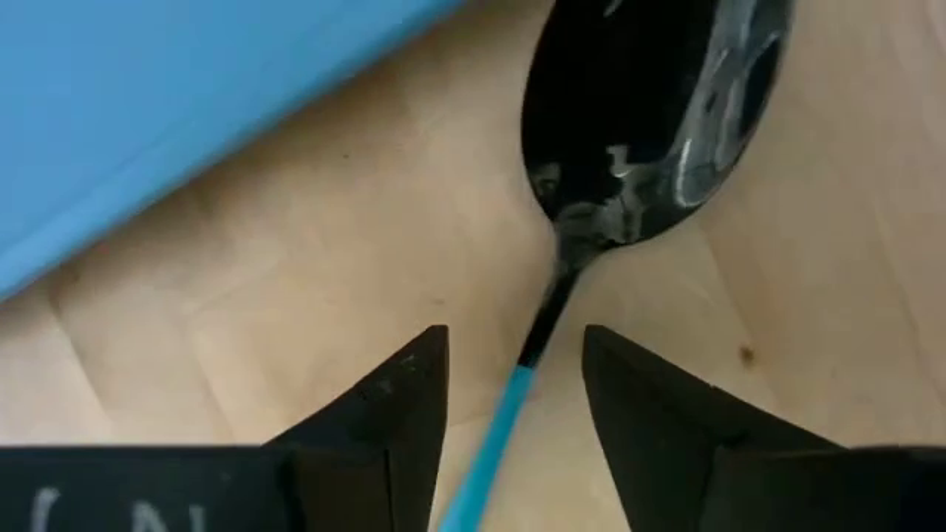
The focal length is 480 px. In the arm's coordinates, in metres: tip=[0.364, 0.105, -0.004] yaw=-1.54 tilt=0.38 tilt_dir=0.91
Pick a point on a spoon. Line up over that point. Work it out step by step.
Spoon: pixel (651, 104)
Going straight down, the gripper lands at: (527, 346)
Gap right in the image ≈ 0.026 m
Gap up in the image ≈ 0.052 m
Image right, in the arm's axes = (cos(yaw), sin(yaw)) = (cos(-1.54), sin(-1.54)) = (0.031, -1.000)
Image up, in the arm's axes = (-sin(yaw), cos(yaw)) = (1.000, 0.031)
Move = gap right * image right + gap up * image up = 0.026 * (0.031, -1.000) + 0.052 * (1.000, 0.031) = (0.053, -0.024) m
Goal = tip + move = (0.364, 0.105) + (0.053, -0.024) = (0.417, 0.081) m
Length of the move = sqrt(0.053^2 + (-0.024)^2) = 0.058 m
Lined up before the move (within 0.02 m)? 0.058 >= 0.02, so no
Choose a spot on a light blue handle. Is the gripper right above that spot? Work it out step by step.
Light blue handle: pixel (500, 421)
Going straight down, the gripper lands at: (527, 346)
Gap right in the image ≈ -0.008 m
Gap up in the image ≈ -0.021 m
Image right, in the arm's axes = (cos(yaw), sin(yaw)) = (cos(-1.54), sin(-1.54)) = (0.031, -1.000)
Image up, in the arm's axes = (-sin(yaw), cos(yaw)) = (1.000, 0.031)
Move = gap right * image right + gap up * image up = -0.008 * (0.031, -1.000) + (-0.021) * (1.000, 0.031) = (-0.021, 0.007) m
Goal = tip + move = (0.364, 0.105) + (-0.021, 0.007) = (0.343, 0.112) m
Length of the move = sqrt((-0.021)^2 + 0.007^2) = 0.022 m
Lined up (within 0.02 m)? 0.022 >= 0.02, so no
